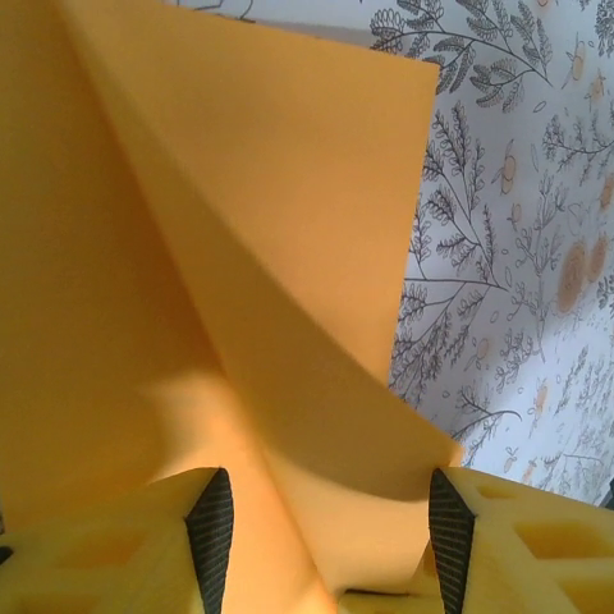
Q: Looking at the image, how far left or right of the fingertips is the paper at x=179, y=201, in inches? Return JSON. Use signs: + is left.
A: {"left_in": 1.1}
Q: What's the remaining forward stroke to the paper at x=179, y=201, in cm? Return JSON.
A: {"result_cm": 1.7}
